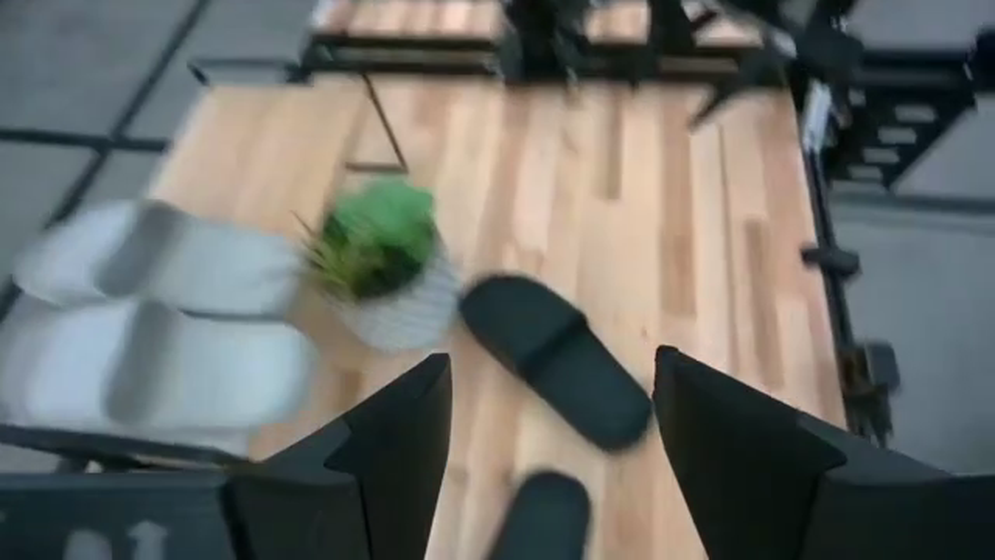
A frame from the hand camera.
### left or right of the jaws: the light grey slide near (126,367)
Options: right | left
left

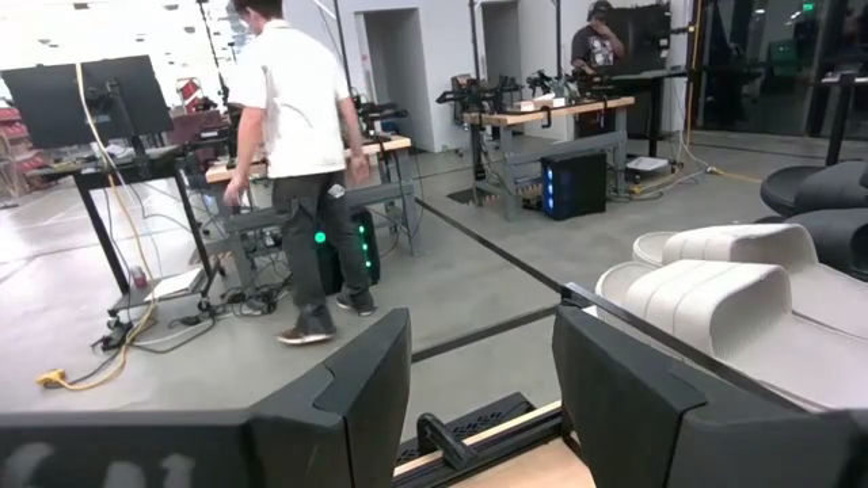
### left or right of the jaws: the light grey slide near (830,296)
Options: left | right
right

